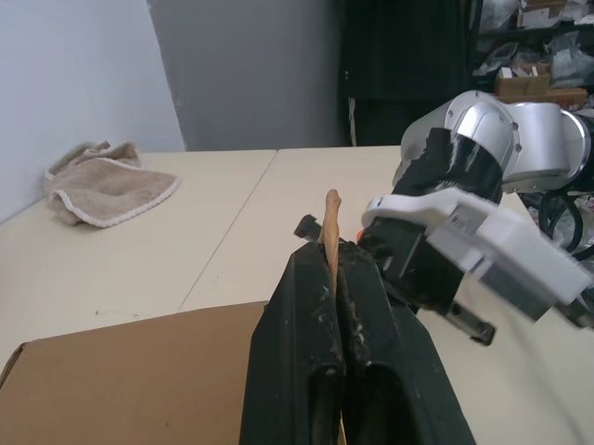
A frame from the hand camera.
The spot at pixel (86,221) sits 22.1 inches from the camera.
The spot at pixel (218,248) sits 19.1 inches from the camera.
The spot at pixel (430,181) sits 8.5 inches from the camera.
